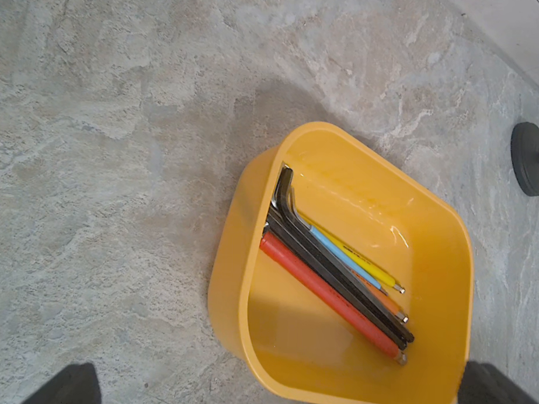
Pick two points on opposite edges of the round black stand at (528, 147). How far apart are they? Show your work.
Physical span ~ 10.9 cm
Edge pixels: (524, 122), (536, 195)
Span in the image = sqrt((536 - 524)**2 + (195 - 122)**2) = 74 px
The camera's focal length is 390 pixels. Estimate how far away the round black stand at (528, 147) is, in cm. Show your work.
Distance from the camera = focal length * physical span / span in the image = 390 * 10.9 / 74 = 57.4 cm
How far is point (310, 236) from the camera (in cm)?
31.1
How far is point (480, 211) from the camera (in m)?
0.515
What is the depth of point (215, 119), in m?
0.288
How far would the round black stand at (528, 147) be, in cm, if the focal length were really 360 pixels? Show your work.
Distance from the camera = focal length * physical span / span in the image = 360 * 10.9 / 74 = 53.0 cm
